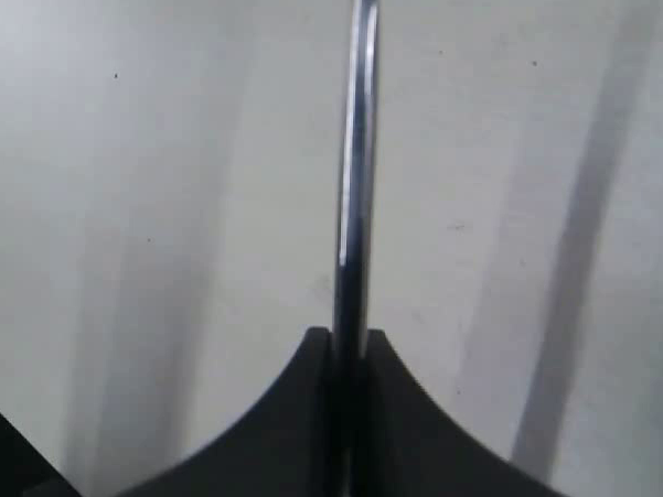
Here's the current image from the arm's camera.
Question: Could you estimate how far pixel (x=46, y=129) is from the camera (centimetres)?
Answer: 34.2 cm

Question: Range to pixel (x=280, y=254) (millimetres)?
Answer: 226 mm

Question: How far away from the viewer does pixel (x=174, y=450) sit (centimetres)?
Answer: 27.1 cm

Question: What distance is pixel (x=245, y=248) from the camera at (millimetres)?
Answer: 238 mm

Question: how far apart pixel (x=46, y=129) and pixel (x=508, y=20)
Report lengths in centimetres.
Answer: 29.2 cm

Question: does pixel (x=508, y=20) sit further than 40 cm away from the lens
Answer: no

